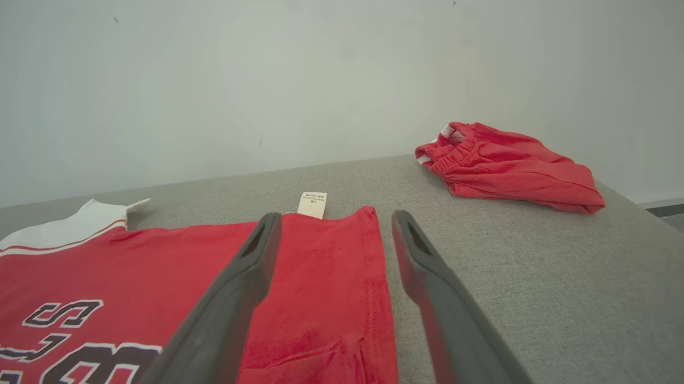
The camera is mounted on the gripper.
Operator: How much distance separates the camera from the spot at pixel (x=509, y=47)? Roughly is fine.
Robot: Roughly 520 mm
Operator: The spot at pixel (x=108, y=22) is how far from the camera? Roughly is fine.
Robot: Roughly 472 mm
Operator: Distance of the spot at pixel (x=511, y=247) from the lens? Roughly is fine.
Robot: Roughly 233 mm
Operator: Please report the distance between the lens and the spot at pixel (x=54, y=219). Roughly is fine.
Robot: Roughly 346 mm
Operator: How far is the spot at pixel (x=116, y=72) from the spot at pixel (x=602, y=42)? Roughly is fine.
Robot: Roughly 909 mm
Operator: Quick one: depth of the spot at pixel (x=602, y=42)? Roughly is fine.
Robot: Roughly 518 mm
Operator: Say how far the spot at pixel (x=54, y=219) is from the spot at pixel (x=108, y=22). Roughly is fine.
Robot: Roughly 344 mm
Operator: depth of the spot at pixel (x=450, y=160)
Roughly is fine.
Robot: Roughly 299 mm
